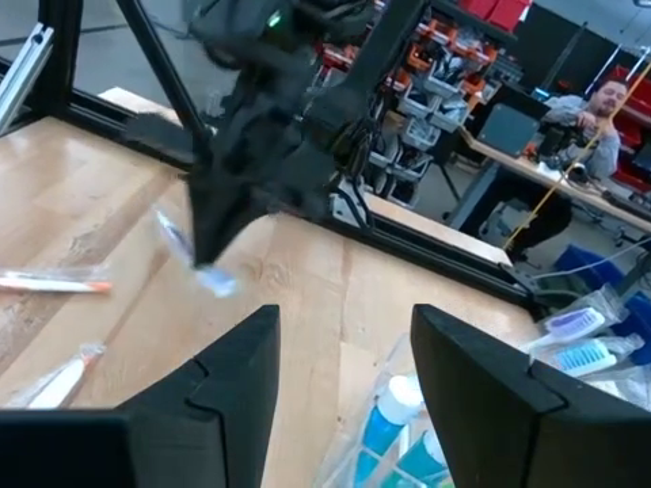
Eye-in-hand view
1. Estimate how far from the lens the holder at <411, 427> is.
11.4 inches
2. How far apart are the holder at <411, 427> and pixel <488, 60> in real space, point to point?
79.9 inches
3. Depth to pixel <537, 50>, please.
161.8 inches
